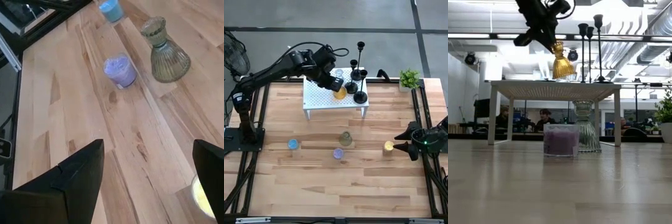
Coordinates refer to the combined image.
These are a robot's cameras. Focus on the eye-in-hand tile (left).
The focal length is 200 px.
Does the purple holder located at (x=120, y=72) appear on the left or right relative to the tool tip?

left

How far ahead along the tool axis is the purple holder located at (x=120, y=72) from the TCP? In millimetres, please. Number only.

258

